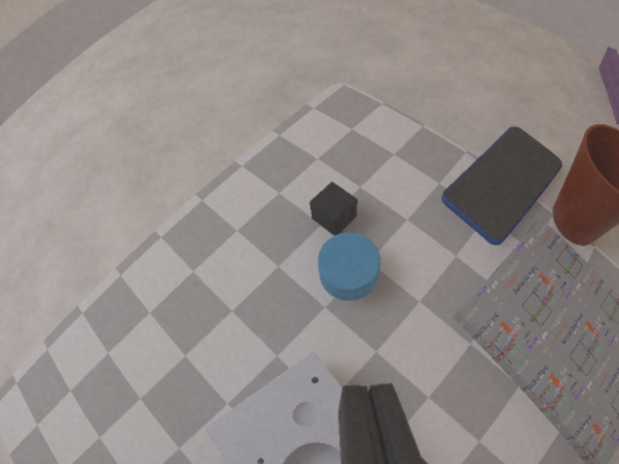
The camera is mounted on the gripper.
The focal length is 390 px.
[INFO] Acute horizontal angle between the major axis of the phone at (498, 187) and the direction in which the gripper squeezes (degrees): 39
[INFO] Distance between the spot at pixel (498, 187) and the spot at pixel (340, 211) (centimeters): 16.3
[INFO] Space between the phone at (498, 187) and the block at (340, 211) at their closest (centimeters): 8.4
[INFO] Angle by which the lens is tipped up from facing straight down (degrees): 30
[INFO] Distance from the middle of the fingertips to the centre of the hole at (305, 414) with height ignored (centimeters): 3.1
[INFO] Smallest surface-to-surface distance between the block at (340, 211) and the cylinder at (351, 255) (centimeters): 1.1
